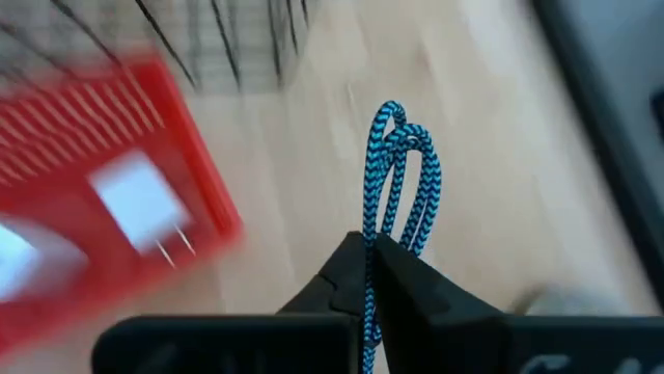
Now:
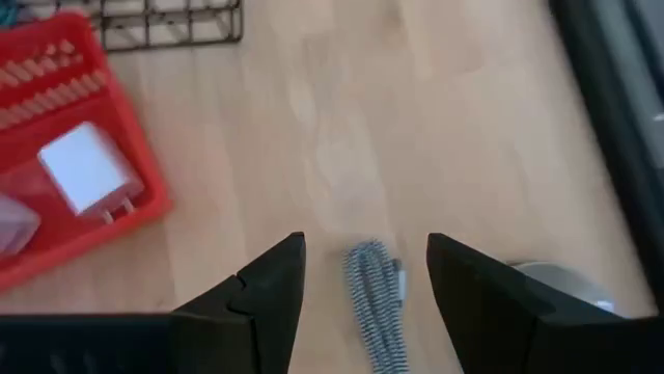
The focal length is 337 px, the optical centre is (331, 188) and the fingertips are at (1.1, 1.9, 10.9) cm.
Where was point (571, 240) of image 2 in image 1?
[584, 261]
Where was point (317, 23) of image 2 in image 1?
[354, 63]
